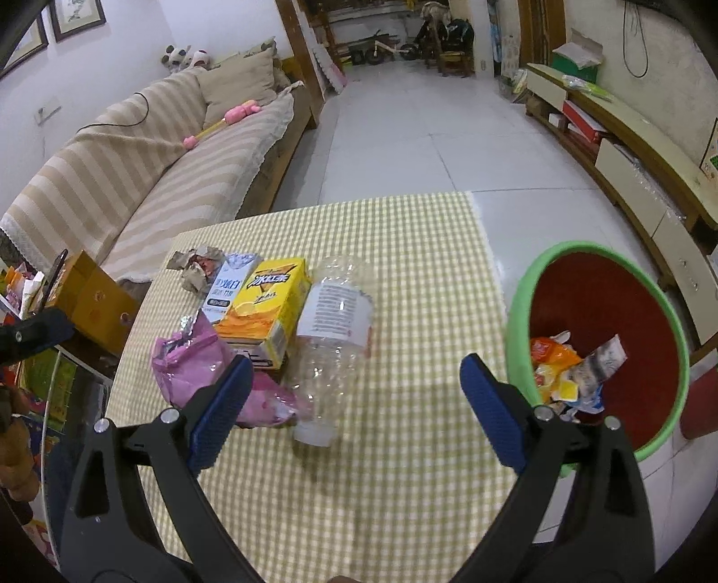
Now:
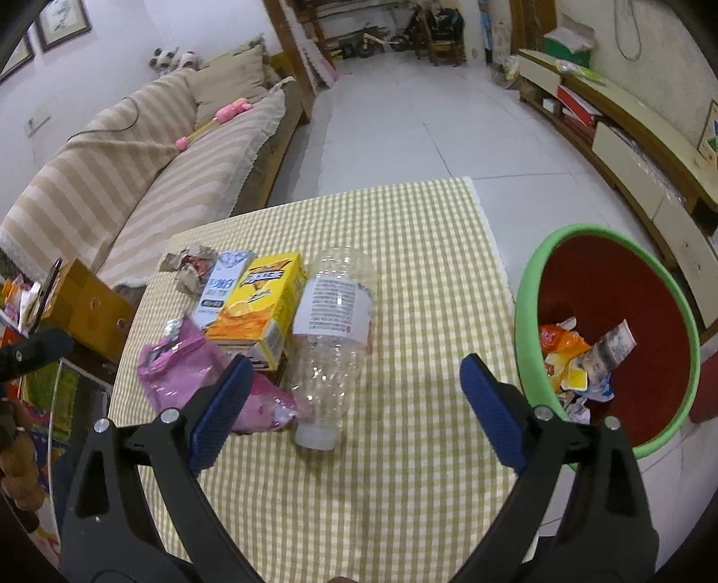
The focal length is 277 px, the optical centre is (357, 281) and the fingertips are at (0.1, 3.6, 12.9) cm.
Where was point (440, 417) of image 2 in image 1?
[433, 420]
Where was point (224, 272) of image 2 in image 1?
[230, 273]
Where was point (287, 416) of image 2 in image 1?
[287, 413]
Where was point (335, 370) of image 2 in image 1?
[335, 371]
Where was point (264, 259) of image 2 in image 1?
[270, 263]
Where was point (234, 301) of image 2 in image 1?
[241, 301]
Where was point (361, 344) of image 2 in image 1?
[360, 348]
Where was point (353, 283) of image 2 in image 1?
[355, 289]
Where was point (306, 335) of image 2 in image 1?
[309, 337]
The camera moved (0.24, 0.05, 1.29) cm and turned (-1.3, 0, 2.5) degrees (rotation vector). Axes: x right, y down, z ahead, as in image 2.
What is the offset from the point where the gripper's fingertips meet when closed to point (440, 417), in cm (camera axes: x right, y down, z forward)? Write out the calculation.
In image 1: (433, 420)
Lens distortion: too large to triangulate
Depth ≈ 19.3 cm
Right of the camera ≈ 6.6 cm
Down from the camera ≈ 10.8 cm
Offset = (right, down, depth) - fingertips = (6.6, 10.8, 19.3) - (0.1, 3.6, 12.9) = (6.5, 7.2, 6.4) cm
Between the fingers? no
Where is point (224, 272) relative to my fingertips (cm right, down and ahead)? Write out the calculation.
In image 1: (230, 273)
Lens distortion: small
Without the rotation = (230, 273) rotated by (1.3, 0, -2.5) degrees = (230, 272)
Shift in x = 230 - 224 = 6 px, too small to triangulate
Depth ≈ 29.4 cm
Right of the camera ≈ -15.4 cm
Down from the camera ≈ -1.0 cm
Offset = (right, down, depth) - fingertips = (-15.4, -1.0, 29.4) - (0.1, 3.6, 12.9) = (-15.5, -4.6, 16.5) cm
Between the fingers? no
